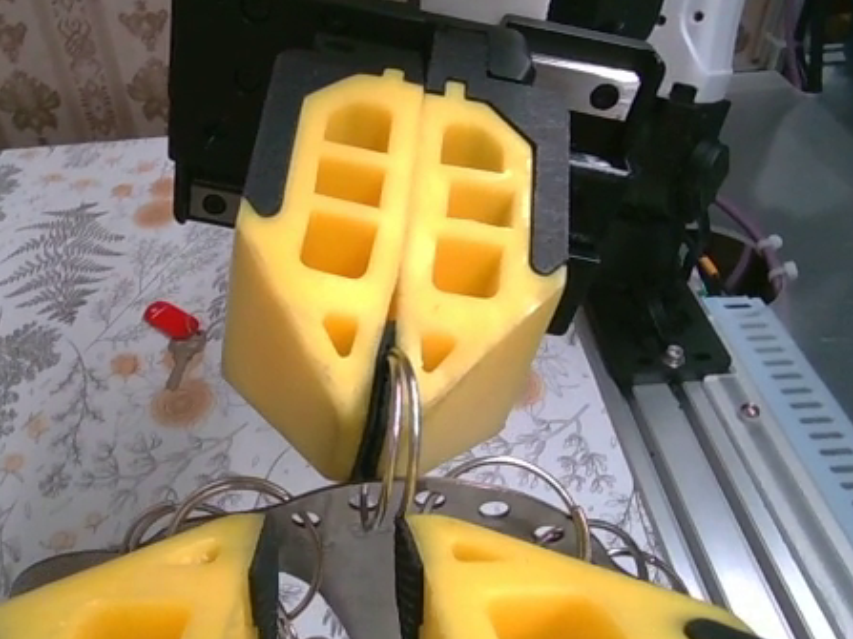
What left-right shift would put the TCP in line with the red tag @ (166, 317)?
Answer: Left 0.11 m
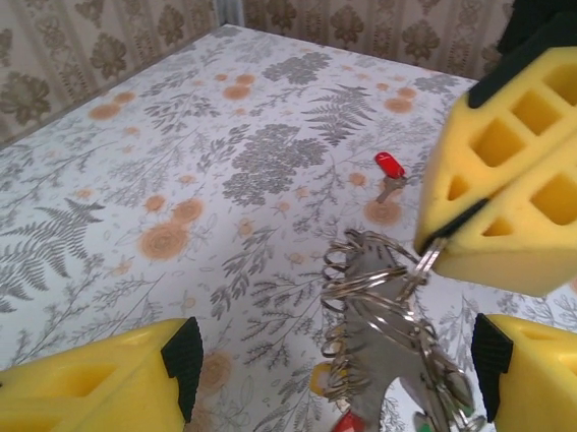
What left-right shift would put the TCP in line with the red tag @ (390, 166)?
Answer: Right 0.07 m
